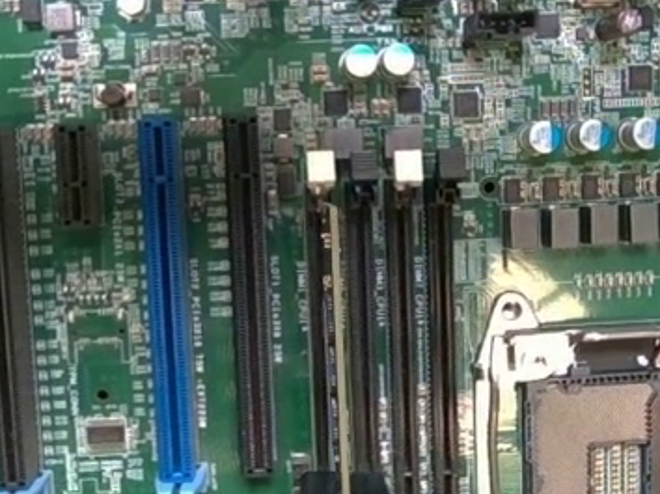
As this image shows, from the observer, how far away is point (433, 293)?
193 mm

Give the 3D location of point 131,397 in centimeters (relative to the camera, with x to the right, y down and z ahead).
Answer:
(-5.2, 3.9, 18.9)

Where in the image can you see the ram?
(342, 356)

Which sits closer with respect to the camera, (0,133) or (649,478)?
(0,133)

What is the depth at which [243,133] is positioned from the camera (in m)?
0.18

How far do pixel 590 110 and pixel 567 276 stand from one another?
4.4 cm

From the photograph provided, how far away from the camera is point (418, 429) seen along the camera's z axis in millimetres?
196

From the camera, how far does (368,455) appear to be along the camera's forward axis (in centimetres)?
19.4

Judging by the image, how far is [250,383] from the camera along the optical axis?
0.19 meters

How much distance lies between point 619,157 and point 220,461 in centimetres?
13.1

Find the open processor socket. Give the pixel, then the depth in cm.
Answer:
(621, 452), 20.1 cm

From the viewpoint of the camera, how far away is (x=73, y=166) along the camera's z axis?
178 mm

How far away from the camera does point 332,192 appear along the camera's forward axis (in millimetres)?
186

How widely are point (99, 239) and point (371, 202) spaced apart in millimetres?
70

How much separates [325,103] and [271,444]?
89 millimetres

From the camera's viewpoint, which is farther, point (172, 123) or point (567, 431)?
point (567, 431)

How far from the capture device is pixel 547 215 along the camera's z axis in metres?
0.19

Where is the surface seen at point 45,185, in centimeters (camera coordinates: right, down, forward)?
(-7.2, -1.6, 18.2)
